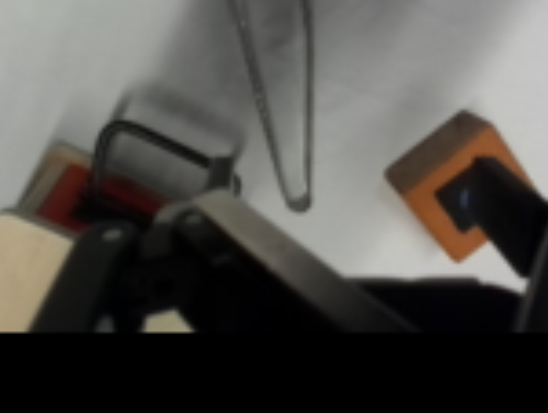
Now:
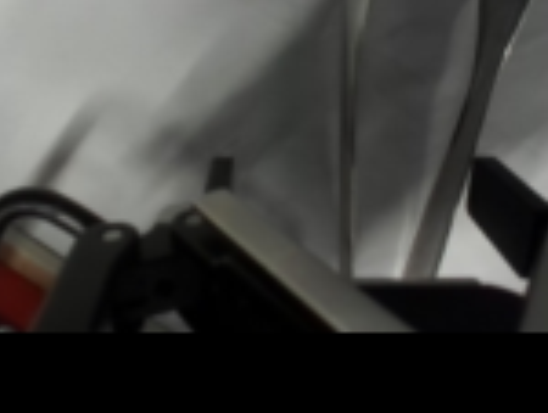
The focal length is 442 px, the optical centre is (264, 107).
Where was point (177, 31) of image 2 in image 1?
[161, 44]
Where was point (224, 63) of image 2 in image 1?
[187, 55]
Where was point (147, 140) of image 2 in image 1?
[158, 101]
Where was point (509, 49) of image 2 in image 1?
[322, 19]
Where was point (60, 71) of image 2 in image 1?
[110, 75]
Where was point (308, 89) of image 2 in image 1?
[231, 59]
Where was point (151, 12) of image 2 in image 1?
[147, 38]
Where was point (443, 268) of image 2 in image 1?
[324, 137]
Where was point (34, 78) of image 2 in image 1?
[98, 81]
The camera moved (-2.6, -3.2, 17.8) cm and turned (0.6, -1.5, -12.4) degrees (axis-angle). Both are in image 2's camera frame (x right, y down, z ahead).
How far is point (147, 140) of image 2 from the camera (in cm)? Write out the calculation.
Same point in image 1: (158, 101)
Lens distortion: small
Corrected for the turn = (158, 101) rotated by (-0.6, 1.5, 12.4) degrees = (173, 84)
Disparity in y = 84 - 140 = -56 px
Pixels from centre = 84 - 107 = -23 px
Depth = (focal length * move down - pixels from centre * move ahead) / disparity = (442 * (-3.2) - (-23) * 17.8) / (-56) = (-1414.4 - (-409.4)) / (-56) = -1005 / (-56) = 17.9 cm
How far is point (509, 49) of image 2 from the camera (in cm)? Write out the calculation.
Same point in image 1: (322, 19)
Lens distortion: small
Corrected for the turn = (322, 19) rotated by (-0.6, 1.5, 12.4) degrees = (351, 39)
Disparity in x = 351 - 509 = -158 px
Pixels from centre = 351 - 264 = 87 px
Depth = (focal length * move right - pixels from centre * move ahead) / disparity = (442 * (-2.6) - 87 * 17.8) / (-158) = (-1149.2 - 1548.6) / (-158) = -2697.8 / (-158) = 17.1 cm
